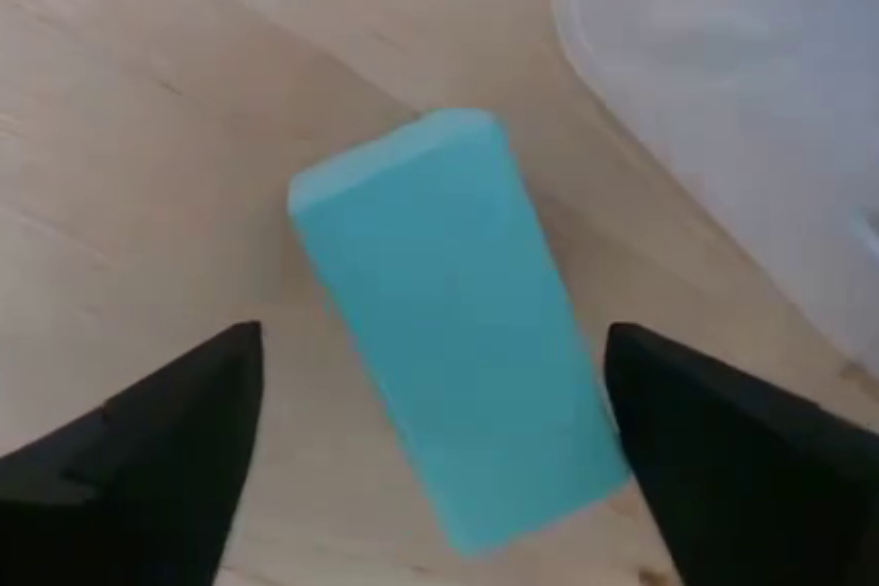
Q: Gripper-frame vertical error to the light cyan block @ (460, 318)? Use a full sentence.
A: In the tool frame, the up-or-down offset from the tool line to the light cyan block @ (460, 318) is 1.2 cm up.
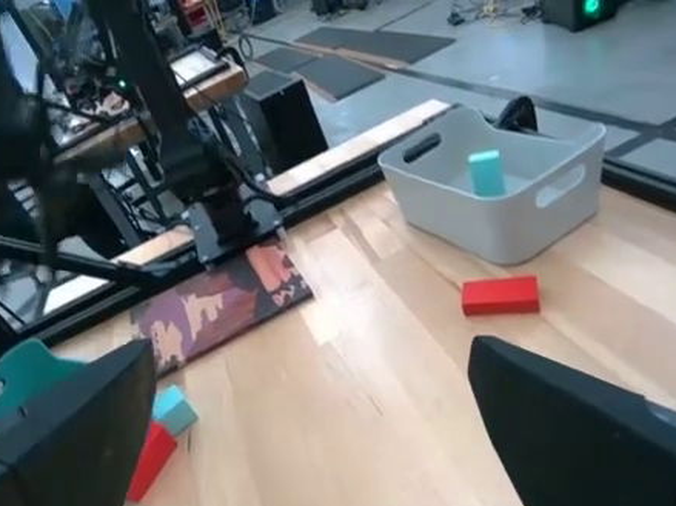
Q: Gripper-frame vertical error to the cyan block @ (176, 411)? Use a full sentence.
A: In the tool frame, the up-or-down offset from the tool line to the cyan block @ (176, 411) is 22.6 cm down.
